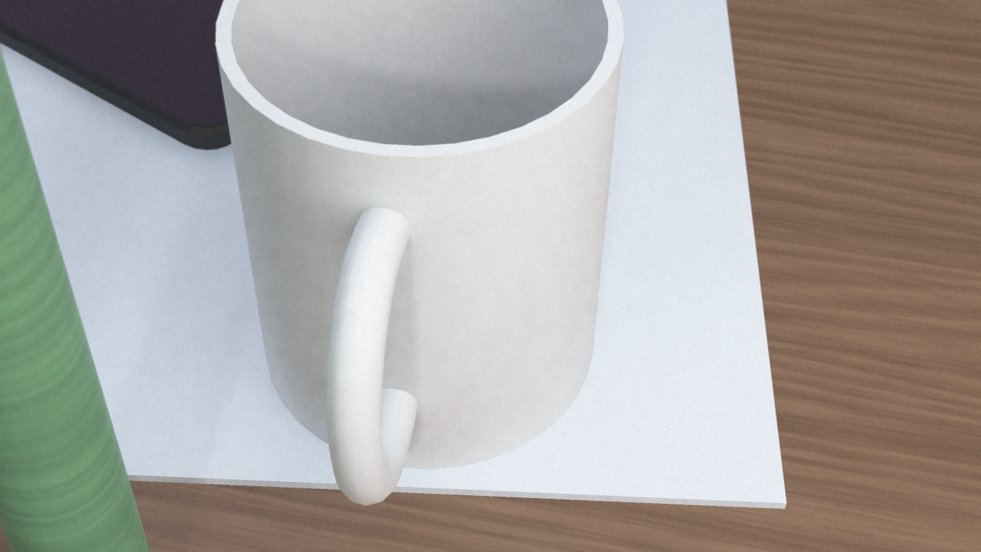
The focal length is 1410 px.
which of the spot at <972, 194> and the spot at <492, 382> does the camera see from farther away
spot at <972, 194>
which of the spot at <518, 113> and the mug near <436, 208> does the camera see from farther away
spot at <518, 113>
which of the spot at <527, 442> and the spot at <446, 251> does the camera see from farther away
spot at <527, 442>
